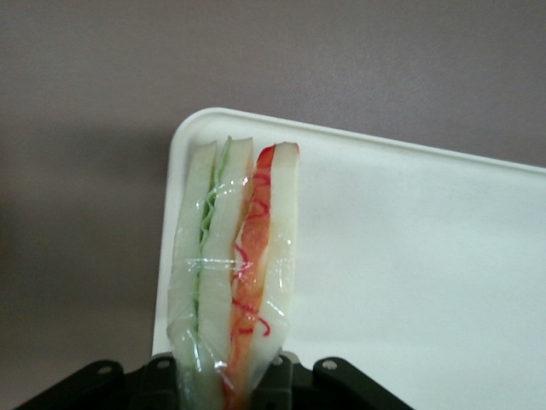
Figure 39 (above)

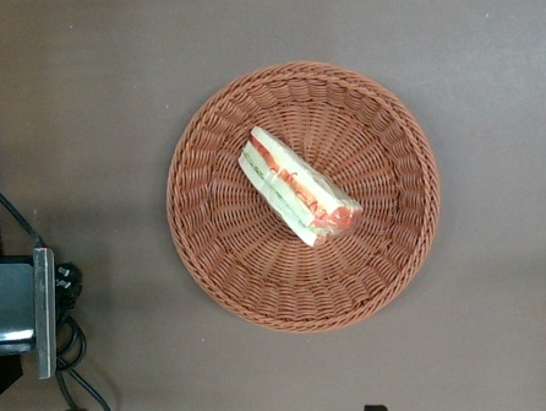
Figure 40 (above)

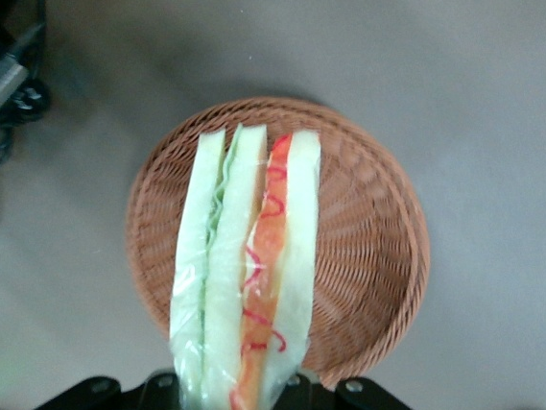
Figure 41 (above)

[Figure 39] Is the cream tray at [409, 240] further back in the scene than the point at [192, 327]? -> Yes.
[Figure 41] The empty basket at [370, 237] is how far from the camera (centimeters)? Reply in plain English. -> The camera is separated from the empty basket at [370, 237] by 36.9 cm.
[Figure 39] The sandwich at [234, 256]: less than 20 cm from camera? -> Yes.
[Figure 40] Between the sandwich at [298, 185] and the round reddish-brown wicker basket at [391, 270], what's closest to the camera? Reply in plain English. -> Comparing the sandwich at [298, 185] and the round reddish-brown wicker basket at [391, 270], the smaller distance from the camera belongs to the sandwich.
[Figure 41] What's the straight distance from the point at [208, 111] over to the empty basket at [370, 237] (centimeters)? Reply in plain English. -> The distance from the point at [208, 111] to the empty basket at [370, 237] is 19.6 cm.
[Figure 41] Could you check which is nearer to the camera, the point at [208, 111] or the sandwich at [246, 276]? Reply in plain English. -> For the point at [208, 111] versus the sandwich at [246, 276], closer to the camera is the sandwich at [246, 276].
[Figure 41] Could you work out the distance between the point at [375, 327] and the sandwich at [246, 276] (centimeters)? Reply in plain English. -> Between the point at [375, 327] and the sandwich at [246, 276], the distance is 27.8 cm.
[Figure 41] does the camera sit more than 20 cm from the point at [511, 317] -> Yes.
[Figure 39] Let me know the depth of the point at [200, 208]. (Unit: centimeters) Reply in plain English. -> Along the camera's viewing axis, the point at [200, 208] is 15.5 cm out.
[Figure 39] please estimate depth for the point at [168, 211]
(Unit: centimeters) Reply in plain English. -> The distance between the camera and the point at [168, 211] comes out to 25.2 cm.
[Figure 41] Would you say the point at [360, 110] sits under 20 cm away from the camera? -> No.
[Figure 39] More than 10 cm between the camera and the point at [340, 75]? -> Yes.
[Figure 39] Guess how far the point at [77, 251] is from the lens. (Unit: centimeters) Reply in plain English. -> From the lens, the point at [77, 251] is about 26.4 cm away.
